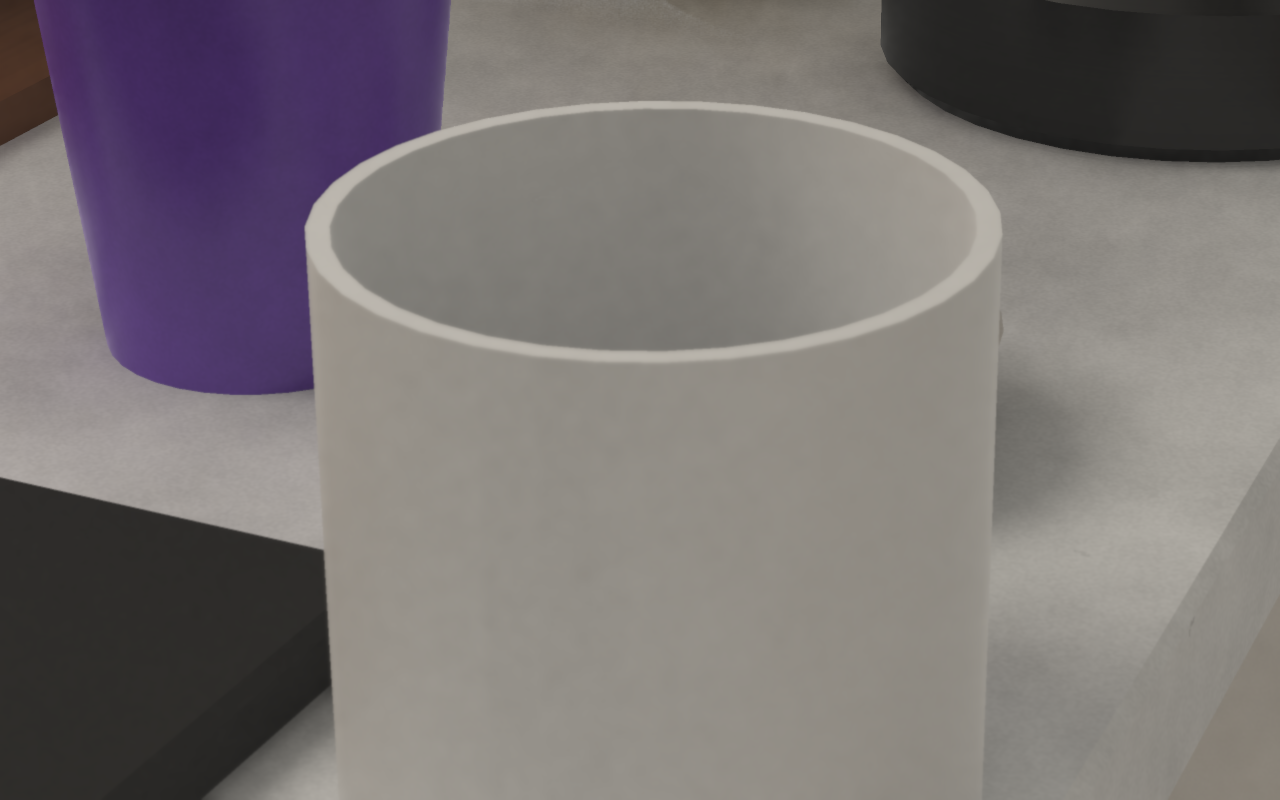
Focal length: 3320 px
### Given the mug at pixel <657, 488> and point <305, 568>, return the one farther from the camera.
point <305, 568>

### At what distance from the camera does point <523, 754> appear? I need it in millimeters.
roughly 392 millimeters

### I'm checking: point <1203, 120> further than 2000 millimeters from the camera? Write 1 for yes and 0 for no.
0

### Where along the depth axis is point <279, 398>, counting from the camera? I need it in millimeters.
roughly 550 millimeters

